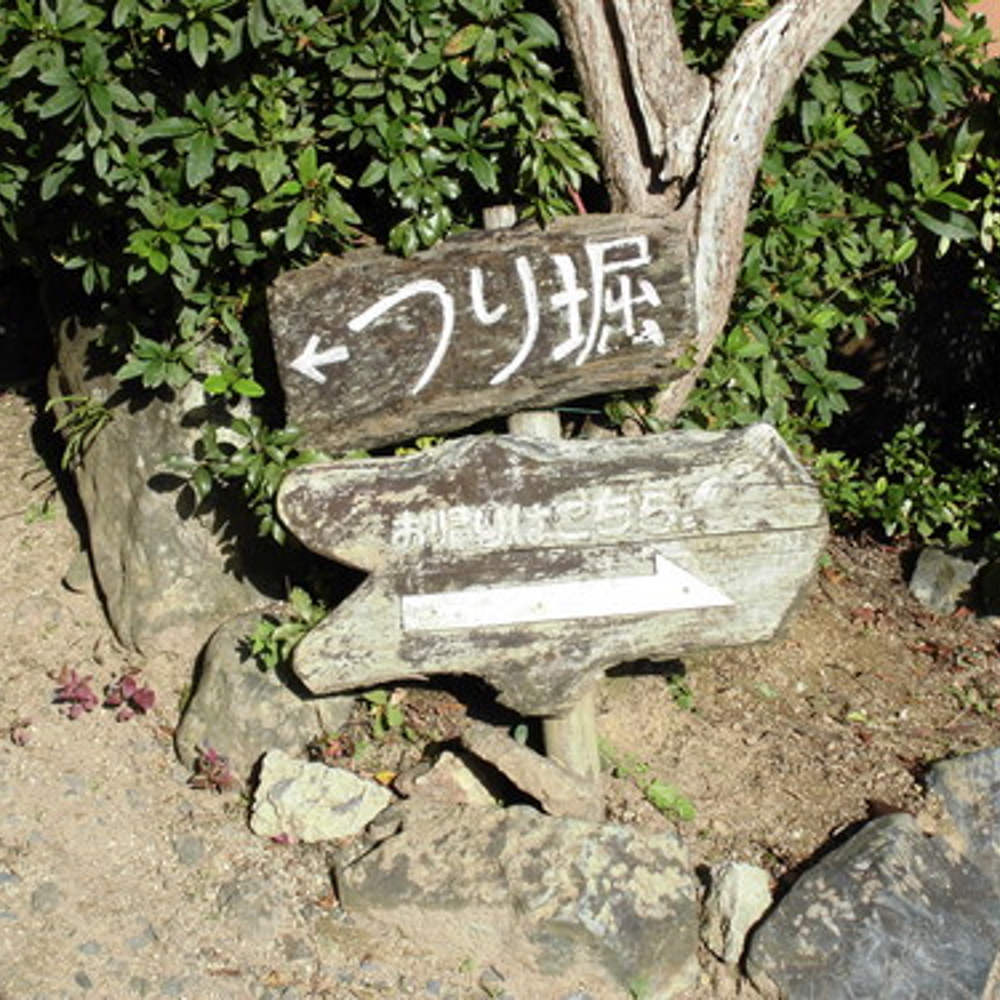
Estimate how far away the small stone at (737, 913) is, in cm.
246.7
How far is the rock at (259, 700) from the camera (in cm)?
284.6
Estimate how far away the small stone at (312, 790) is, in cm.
269.9
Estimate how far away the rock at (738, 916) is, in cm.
246.7
